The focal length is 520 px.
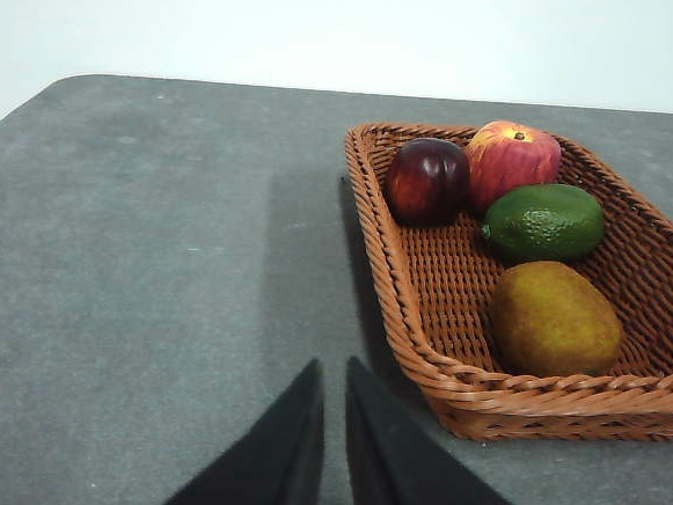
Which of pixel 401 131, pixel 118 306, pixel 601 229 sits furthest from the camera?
pixel 401 131

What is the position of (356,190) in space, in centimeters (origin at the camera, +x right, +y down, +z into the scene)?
(1.3, -4.0, 33.7)

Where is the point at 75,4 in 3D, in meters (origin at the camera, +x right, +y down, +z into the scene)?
(-0.310, -0.296, 0.625)

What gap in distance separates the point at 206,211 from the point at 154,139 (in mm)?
154

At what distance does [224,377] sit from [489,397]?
0.136m

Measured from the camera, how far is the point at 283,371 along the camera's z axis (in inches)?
10.95

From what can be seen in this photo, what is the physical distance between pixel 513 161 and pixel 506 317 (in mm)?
140

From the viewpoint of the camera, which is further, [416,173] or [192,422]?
[416,173]

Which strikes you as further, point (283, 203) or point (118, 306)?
point (283, 203)

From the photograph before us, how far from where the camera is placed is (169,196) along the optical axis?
1.392 ft

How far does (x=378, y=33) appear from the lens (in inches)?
26.38

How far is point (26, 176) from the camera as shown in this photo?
0.431 m

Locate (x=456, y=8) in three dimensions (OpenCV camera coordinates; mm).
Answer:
(151, -305, 659)

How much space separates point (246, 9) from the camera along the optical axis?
0.644 m

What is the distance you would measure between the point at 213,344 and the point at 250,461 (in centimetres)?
21.7

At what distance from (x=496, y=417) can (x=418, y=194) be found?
0.592 feet

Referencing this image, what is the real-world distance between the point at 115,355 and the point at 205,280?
7.7cm

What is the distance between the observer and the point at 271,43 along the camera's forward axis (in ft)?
2.191

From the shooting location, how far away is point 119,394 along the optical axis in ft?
0.841

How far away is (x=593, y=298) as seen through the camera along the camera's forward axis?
0.263 meters

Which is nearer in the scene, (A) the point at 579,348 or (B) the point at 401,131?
(A) the point at 579,348

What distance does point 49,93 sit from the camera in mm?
603

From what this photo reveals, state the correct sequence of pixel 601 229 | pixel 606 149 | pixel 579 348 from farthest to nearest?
1. pixel 606 149
2. pixel 601 229
3. pixel 579 348
